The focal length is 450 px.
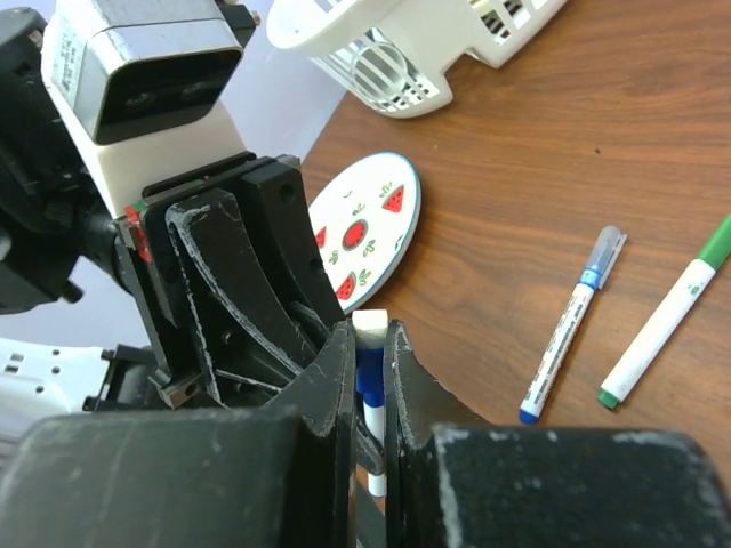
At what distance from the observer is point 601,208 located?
30.5 centimetres

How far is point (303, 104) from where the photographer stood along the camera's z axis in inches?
28.01

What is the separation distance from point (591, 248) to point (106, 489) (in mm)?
314

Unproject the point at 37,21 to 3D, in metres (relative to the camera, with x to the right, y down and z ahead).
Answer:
(-0.124, -0.096, 0.164)

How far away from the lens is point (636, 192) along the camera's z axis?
0.292 meters

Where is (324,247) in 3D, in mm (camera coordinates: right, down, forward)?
(-57, -39, 522)

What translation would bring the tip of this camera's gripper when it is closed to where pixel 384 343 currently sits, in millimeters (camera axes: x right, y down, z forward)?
(4, 0, -16)

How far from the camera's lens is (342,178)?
0.547 meters

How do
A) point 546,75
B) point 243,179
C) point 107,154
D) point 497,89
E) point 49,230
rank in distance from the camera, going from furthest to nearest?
point 497,89 → point 546,75 → point 49,230 → point 243,179 → point 107,154

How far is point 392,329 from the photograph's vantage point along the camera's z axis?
0.137m

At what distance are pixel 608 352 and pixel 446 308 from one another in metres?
0.131

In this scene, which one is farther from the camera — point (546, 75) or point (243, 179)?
point (546, 75)

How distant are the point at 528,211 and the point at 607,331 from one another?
119 mm

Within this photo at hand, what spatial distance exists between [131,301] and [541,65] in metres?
0.627

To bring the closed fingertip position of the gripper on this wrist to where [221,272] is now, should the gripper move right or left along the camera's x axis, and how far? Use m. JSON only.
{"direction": "left", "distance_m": 0.050}

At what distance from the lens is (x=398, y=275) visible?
0.422 metres

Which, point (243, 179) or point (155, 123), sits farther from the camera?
point (243, 179)

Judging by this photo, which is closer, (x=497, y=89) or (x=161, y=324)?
(x=161, y=324)

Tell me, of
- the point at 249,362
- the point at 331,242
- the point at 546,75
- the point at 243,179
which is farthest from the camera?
the point at 331,242

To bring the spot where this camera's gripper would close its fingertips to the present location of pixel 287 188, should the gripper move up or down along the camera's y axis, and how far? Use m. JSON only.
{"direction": "up", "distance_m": 0.053}

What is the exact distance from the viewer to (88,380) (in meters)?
0.381

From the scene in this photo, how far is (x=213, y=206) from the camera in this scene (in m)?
0.147

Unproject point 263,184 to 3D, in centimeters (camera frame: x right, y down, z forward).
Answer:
(-4.0, -3.4, 16.0)

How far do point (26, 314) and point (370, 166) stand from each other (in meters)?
0.512

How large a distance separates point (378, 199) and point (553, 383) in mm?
285

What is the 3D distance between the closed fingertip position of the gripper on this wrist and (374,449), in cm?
4.9

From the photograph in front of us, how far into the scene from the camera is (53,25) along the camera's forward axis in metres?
0.114
